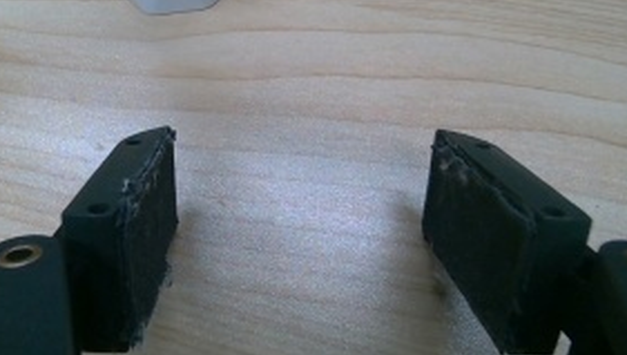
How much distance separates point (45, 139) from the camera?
0.366ft

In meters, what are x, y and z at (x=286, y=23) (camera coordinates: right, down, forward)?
(-0.008, -0.044, 0.135)

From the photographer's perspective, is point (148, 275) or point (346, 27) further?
point (346, 27)

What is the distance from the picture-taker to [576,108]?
0.431 ft

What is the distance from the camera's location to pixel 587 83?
0.135 m

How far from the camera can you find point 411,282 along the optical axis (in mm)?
107

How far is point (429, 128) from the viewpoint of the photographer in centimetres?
12.4

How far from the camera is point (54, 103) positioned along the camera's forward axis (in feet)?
0.381

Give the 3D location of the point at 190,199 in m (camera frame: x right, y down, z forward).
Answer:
(-0.028, 0.005, 0.109)

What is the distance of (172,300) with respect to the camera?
0.100 meters

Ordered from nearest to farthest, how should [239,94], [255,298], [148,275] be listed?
[148,275] → [255,298] → [239,94]

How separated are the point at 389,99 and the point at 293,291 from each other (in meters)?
0.055

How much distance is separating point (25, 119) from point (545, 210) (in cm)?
11.4

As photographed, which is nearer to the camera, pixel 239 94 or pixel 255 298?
pixel 255 298

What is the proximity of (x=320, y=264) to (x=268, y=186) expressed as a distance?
0.070ft

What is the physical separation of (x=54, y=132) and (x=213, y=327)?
0.201 ft

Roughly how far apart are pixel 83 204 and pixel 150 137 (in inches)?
0.97

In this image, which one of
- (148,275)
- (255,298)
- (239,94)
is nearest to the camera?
(148,275)

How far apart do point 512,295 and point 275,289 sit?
48 mm

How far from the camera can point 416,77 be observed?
13.1 cm

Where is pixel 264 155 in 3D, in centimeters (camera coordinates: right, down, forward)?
(-1.2, -0.5, 11.6)

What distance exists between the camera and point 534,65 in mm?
136

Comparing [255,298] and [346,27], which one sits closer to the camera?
[255,298]
